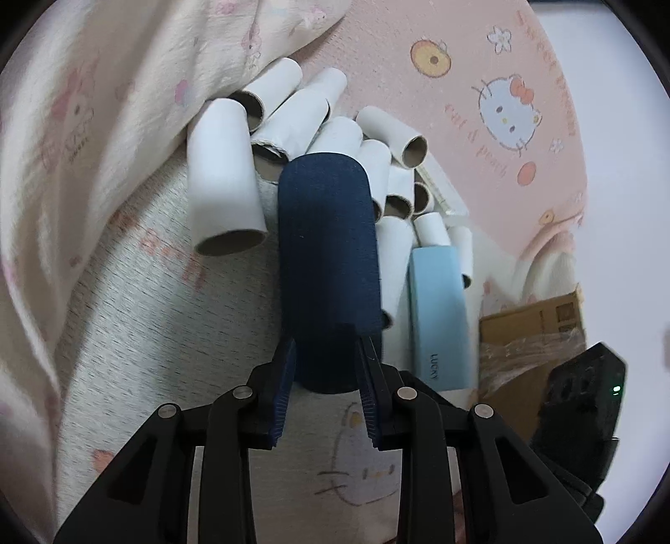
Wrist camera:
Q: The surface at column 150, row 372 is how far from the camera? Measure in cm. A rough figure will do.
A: About 11 centimeters
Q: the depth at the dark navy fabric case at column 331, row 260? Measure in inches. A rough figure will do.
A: About 6 inches
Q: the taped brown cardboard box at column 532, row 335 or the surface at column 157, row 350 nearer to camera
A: The surface at column 157, row 350
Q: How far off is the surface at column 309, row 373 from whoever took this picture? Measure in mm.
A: About 137 millimeters
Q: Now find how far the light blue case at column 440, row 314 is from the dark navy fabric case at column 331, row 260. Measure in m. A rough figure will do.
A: About 0.16 meters
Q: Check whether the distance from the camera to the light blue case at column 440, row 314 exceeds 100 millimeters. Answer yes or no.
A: Yes
